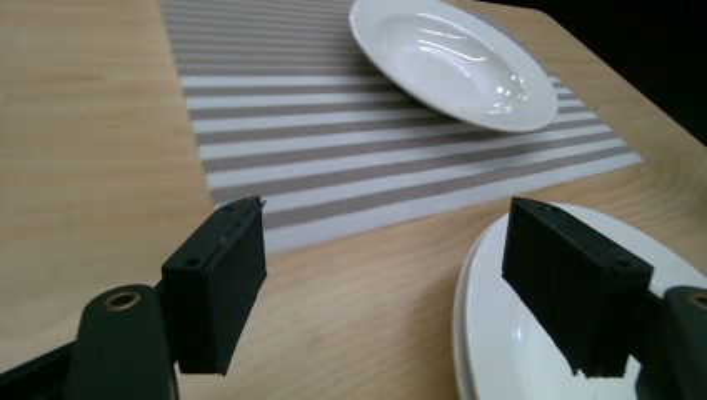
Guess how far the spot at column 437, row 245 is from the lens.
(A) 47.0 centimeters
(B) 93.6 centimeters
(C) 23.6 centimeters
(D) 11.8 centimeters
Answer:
(C) 23.6 centimeters
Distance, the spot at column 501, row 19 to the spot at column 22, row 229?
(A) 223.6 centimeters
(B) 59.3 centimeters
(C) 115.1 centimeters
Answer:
(B) 59.3 centimeters
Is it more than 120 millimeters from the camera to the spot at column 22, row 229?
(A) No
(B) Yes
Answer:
(B) Yes
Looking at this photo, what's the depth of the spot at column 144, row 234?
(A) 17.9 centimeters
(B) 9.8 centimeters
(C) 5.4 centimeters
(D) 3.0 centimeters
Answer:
(A) 17.9 centimeters
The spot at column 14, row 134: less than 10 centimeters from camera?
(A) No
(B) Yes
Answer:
(A) No
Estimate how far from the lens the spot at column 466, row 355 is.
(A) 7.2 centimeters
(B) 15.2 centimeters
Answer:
(B) 15.2 centimeters
